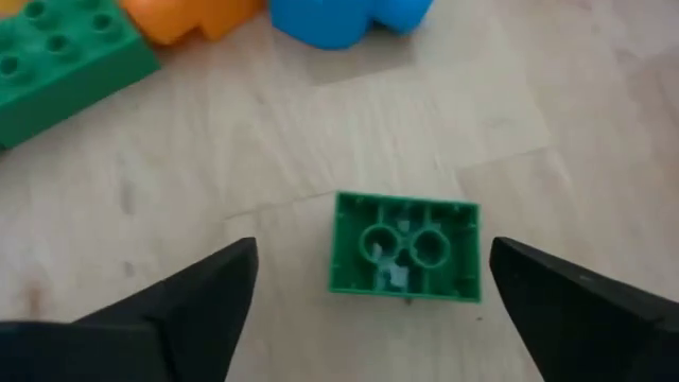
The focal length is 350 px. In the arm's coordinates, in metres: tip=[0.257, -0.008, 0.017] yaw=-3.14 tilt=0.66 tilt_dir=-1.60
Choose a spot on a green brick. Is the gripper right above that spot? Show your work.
Green brick: at (406, 249)
Where the gripper would land: (373, 251)
Offset right in the image ≈ 0.011 m
Offset up in the image ≈ 0.000 m
Image right, in the arm's axes = (cos(yaw), sin(yaw)) = (cos(-3.14), sin(-3.14)) = (-1.000, -0.002)
Image up, in the arm's axes = (-sin(yaw), cos(yaw)) = (0.002, -1.000)
Move = offset right × image right + offset up × image up = 0.011 × (-1.000, -0.002) + 0.000 × (0.002, -1.000) = (-0.011, 0.000) m
New position = tip + move = (0.257, -0.008) + (-0.011, 0.000) = (0.246, -0.008) m
Length of the move = √((-0.011)² + 0.000²) = 0.011 m
Lined up (within 0.02 m)? 0.011 < 0.02, so yes
